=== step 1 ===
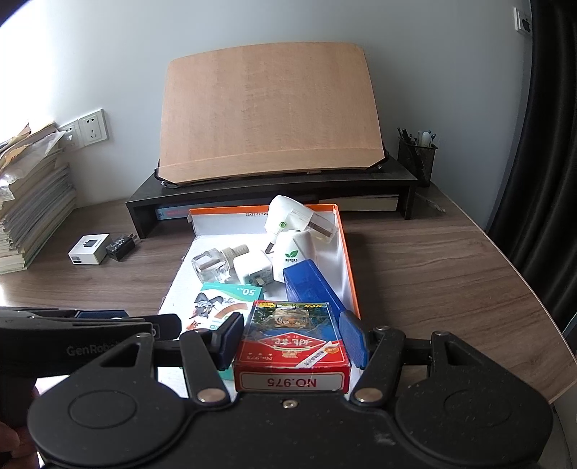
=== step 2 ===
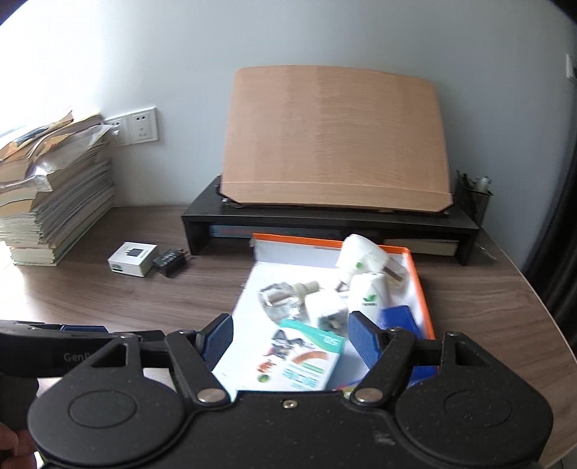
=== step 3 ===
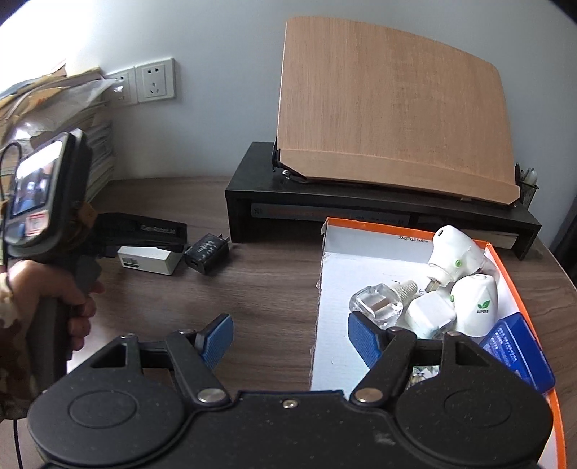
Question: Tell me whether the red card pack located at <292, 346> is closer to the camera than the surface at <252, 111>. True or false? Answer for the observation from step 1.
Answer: True

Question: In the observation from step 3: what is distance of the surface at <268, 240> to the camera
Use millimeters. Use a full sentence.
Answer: Judging by eye, the surface at <268, 240> is 354 millimetres from the camera.

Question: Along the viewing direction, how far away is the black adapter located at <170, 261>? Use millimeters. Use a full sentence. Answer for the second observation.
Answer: The black adapter located at <170, 261> has a depth from the camera of 391 millimetres.

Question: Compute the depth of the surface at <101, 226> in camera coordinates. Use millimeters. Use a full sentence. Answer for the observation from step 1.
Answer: The surface at <101, 226> lies at roughly 491 millimetres from the camera.

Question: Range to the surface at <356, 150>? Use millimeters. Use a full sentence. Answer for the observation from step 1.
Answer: Seen from the camera, the surface at <356, 150> lies at a depth of 405 millimetres.

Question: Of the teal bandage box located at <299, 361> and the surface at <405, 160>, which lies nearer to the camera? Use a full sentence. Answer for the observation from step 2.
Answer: Measured from the camera, the closer of the teal bandage box located at <299, 361> and the surface at <405, 160> is the teal bandage box located at <299, 361>.

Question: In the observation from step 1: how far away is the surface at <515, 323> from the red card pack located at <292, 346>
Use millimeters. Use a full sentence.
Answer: The vector from the red card pack located at <292, 346> to the surface at <515, 323> has a length of 317 millimetres.

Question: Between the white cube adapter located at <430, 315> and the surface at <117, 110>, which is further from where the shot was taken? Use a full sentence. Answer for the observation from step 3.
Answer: Comparing the surface at <117, 110> with the white cube adapter located at <430, 315>, the object at greater depth is the surface at <117, 110>.

